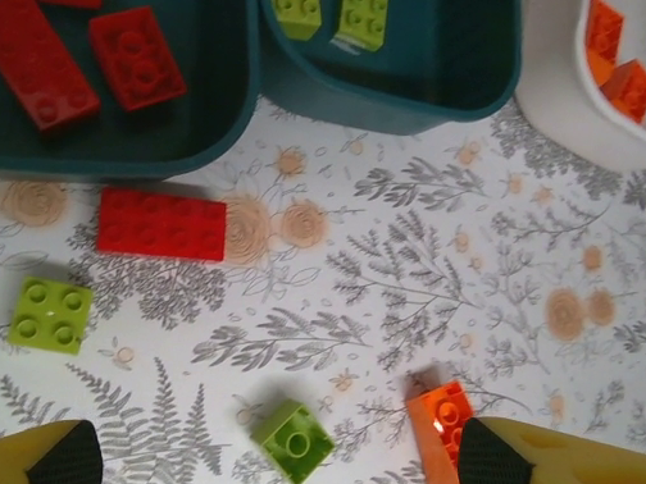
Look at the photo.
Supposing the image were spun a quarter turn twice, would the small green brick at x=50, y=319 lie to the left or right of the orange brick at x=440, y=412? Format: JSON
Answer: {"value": "right"}
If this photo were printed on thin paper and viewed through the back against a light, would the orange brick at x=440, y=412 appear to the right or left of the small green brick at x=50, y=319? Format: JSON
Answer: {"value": "left"}
